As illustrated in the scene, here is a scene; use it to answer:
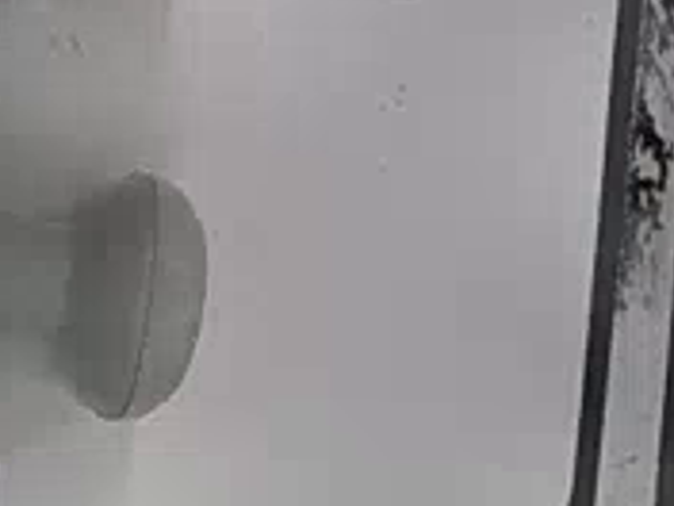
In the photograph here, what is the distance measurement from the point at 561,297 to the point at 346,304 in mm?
194

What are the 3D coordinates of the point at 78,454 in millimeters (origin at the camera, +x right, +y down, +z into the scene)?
(-87, 67, 274)

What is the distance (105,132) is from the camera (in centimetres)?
27.8

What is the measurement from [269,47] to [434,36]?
11.4 cm

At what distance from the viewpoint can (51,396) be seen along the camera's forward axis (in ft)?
0.873

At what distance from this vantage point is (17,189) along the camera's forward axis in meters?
0.255

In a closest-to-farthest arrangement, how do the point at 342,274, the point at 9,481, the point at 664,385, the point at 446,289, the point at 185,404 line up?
the point at 9,481
the point at 185,404
the point at 342,274
the point at 446,289
the point at 664,385

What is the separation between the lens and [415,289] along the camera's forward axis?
408 mm

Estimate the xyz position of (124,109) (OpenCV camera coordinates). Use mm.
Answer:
(-74, -50, 283)

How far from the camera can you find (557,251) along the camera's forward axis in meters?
0.510

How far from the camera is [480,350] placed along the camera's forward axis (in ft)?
1.475

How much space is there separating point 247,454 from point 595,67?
0.354m

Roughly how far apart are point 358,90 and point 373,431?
15.5 cm

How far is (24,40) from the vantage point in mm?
255

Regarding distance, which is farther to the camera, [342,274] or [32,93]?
[342,274]

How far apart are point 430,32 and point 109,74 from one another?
0.620ft

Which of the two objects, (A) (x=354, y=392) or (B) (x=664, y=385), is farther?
(B) (x=664, y=385)

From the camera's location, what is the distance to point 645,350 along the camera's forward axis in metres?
2.482

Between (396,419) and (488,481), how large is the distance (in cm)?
9.0

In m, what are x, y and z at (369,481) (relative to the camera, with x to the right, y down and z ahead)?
(0.014, 0.104, 0.383)

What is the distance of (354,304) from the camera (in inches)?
14.73

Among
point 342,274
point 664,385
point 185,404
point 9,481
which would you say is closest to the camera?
point 9,481

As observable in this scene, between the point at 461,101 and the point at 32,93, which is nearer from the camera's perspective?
the point at 32,93
